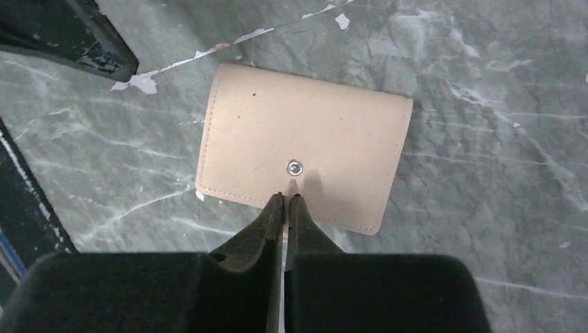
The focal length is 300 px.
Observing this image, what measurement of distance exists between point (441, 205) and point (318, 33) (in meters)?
0.121

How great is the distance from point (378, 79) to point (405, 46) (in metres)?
0.020

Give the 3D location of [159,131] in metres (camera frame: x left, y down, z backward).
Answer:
(0.093, -0.022, -0.198)

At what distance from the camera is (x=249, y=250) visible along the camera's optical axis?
8.0cm

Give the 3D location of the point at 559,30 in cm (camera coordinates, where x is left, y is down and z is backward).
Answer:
(-12.1, -6.3, -13.9)

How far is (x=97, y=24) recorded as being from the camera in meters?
0.108

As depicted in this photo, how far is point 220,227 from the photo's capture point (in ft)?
0.703

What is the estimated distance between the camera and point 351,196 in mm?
161

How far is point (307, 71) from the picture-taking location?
0.167m

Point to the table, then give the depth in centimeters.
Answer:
(485, 104), 15.5 centimeters

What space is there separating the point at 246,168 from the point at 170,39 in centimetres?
9.0

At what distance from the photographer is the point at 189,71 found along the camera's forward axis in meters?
0.181

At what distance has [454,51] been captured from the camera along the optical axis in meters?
0.150

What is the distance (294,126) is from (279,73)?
3.3 cm

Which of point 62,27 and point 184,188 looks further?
point 184,188

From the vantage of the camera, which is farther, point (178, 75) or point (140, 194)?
point (140, 194)

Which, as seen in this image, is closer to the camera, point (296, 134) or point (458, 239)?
point (296, 134)

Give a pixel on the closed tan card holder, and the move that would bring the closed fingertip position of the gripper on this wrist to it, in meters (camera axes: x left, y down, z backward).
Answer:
(249, 131), offset (0.021, -0.037, -0.014)

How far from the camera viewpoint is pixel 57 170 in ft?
0.744
